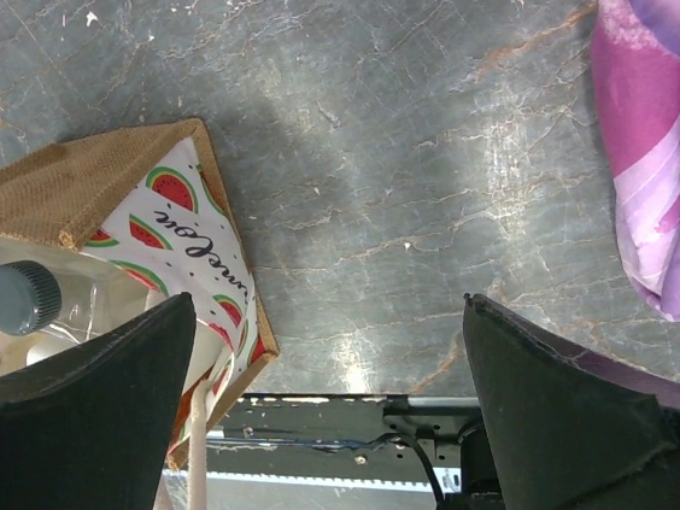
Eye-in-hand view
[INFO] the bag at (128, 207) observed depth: 27 centimeters
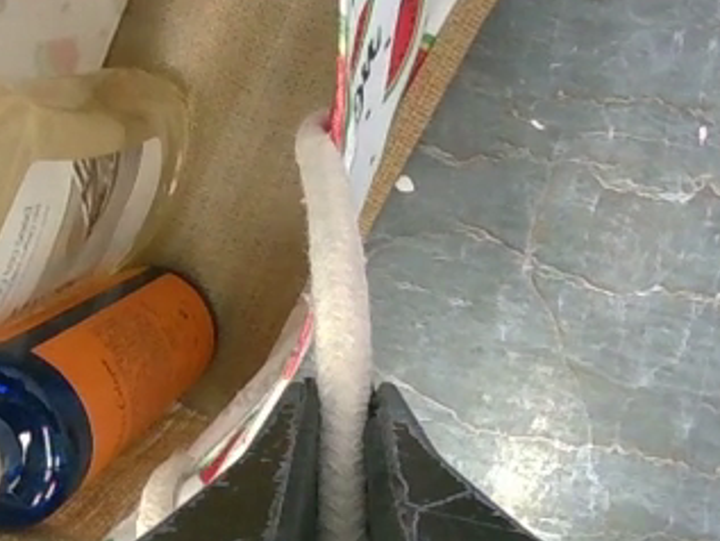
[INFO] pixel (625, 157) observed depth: 33 centimeters
